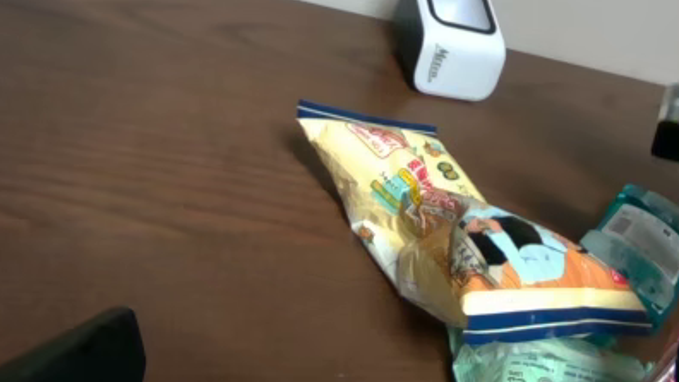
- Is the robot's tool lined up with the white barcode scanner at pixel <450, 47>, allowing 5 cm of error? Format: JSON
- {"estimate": false}
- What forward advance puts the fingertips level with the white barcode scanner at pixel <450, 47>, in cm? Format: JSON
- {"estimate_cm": 41}
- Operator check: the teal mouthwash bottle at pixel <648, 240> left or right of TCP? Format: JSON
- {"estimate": "right"}
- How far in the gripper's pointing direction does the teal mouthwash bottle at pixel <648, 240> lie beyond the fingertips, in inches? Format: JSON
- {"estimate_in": 10}
